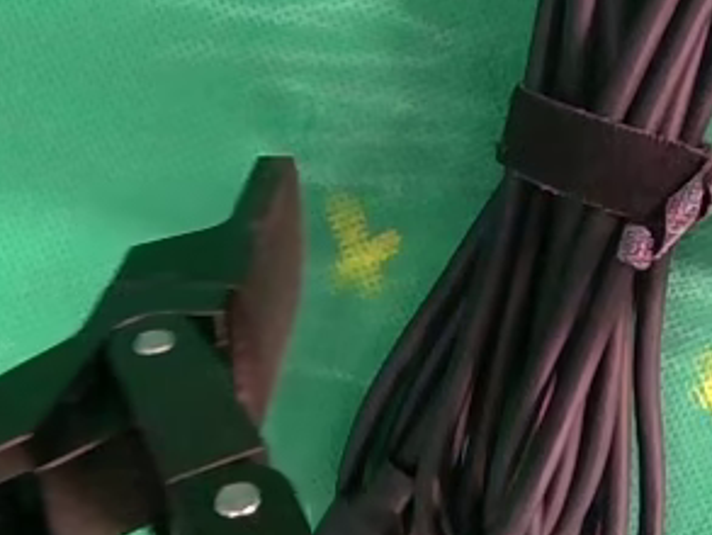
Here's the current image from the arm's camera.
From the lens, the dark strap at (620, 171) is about 14 cm away.
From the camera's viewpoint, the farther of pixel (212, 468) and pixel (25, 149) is pixel (25, 149).
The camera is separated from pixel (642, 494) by 16 cm.
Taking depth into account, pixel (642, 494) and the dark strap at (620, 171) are 5 cm apart.
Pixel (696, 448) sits 17 cm from the camera.
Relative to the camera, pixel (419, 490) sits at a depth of 16 cm.
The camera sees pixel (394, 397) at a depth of 17 cm.
